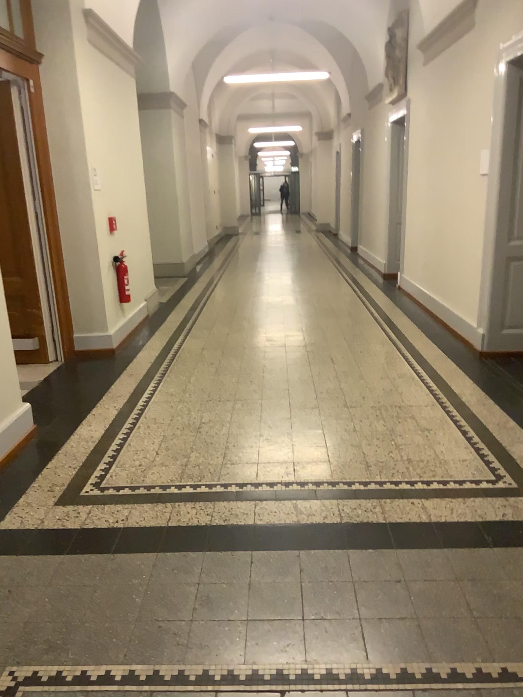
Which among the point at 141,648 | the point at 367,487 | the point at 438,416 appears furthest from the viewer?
the point at 438,416

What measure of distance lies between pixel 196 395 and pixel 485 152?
3.00 m

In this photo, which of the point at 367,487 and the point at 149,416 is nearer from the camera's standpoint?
the point at 367,487

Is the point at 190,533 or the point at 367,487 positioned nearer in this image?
the point at 190,533

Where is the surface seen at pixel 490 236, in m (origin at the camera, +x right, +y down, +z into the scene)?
(1.81, -0.82, 4.53)

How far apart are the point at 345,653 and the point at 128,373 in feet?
11.0

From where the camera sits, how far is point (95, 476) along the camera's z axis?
3152mm

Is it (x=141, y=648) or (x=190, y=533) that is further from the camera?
(x=190, y=533)

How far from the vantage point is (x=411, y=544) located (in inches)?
97.5

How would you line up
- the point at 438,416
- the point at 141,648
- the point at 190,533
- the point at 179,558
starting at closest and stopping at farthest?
the point at 141,648 → the point at 179,558 → the point at 190,533 → the point at 438,416

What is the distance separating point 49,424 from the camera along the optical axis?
3.80 metres

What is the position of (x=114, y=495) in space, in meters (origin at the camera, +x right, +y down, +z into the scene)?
(-0.75, 0.79, 2.96)

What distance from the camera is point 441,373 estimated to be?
4578mm

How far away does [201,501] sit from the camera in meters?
2.87

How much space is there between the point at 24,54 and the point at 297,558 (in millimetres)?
4043

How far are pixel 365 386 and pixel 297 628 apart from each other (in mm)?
2560

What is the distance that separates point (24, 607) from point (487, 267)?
13.0ft

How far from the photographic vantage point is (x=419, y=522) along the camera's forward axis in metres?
2.62

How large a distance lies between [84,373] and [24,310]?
1.09 meters

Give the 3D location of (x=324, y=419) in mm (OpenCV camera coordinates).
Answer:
(422, 519, 3814)

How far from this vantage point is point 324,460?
3254 millimetres

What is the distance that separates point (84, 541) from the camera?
101 inches

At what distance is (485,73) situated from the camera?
4703 mm
